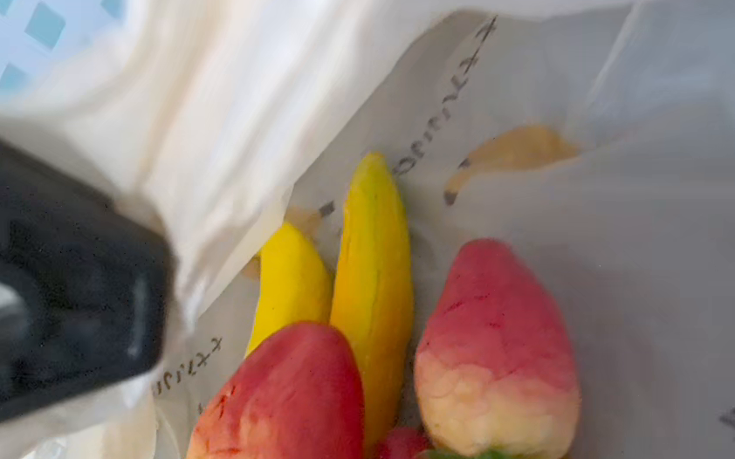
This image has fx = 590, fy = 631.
dist the surface at x=624, y=420 to the surface at x=345, y=262 ... 11 centimeters
more distant: the surface at x=624, y=420 or the surface at x=9, y=229 ... the surface at x=624, y=420
straight-line distance the surface at x=724, y=126 to the surface at x=631, y=268 ... 5 centimeters
the surface at x=724, y=126 depth value ... 22 centimeters
